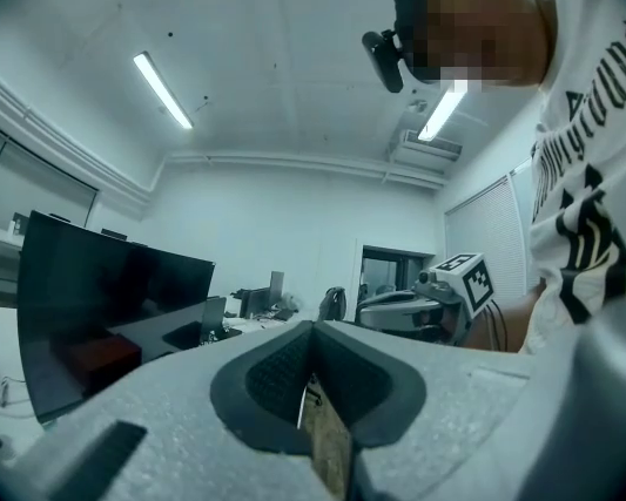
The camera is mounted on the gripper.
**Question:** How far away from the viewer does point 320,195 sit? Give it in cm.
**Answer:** Roughly 272 cm from the viewpoint.

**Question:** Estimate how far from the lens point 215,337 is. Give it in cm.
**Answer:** It's 93 cm away.

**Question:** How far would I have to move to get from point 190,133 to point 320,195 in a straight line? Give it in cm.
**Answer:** The distance is about 281 cm.

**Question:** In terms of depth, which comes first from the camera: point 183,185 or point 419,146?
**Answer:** Point 419,146 is closer.

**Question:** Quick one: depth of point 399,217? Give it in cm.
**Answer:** Roughly 261 cm.

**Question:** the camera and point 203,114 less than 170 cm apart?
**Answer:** no

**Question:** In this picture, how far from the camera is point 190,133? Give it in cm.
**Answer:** I'd estimate 256 cm.

